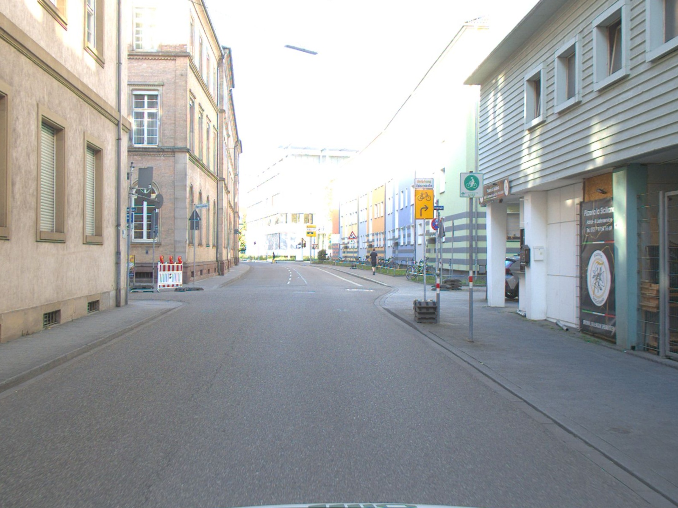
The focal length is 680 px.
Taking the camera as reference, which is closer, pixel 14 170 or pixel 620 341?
pixel 14 170

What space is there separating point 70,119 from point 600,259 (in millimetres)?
11015

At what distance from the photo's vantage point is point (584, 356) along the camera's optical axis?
11.3m

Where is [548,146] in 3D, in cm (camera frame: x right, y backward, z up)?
(452, -1482, 221)

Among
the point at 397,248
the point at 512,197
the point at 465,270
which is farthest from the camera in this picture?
the point at 397,248

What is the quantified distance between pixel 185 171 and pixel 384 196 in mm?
34319

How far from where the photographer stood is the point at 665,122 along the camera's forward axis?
399 inches

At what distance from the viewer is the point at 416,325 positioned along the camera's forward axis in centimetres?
1486

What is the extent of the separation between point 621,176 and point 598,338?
10.5ft

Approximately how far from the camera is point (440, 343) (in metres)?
12.5

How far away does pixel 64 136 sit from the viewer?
13.8 meters

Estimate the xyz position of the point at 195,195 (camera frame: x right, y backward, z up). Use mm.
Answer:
(-7217, -34414, 2829)

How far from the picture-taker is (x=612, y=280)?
12673mm

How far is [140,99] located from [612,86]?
25009mm

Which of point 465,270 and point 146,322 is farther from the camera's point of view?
point 465,270

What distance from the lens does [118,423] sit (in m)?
6.88

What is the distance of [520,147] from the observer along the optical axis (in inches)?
656

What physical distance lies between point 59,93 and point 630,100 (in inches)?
416

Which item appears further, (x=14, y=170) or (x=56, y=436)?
(x=14, y=170)

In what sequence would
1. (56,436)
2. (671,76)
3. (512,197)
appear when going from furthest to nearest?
(512,197), (671,76), (56,436)

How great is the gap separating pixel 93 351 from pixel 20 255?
78.2 inches

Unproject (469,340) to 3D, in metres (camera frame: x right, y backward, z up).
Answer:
(2.43, -12.82, -1.55)

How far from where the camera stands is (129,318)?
16.5m
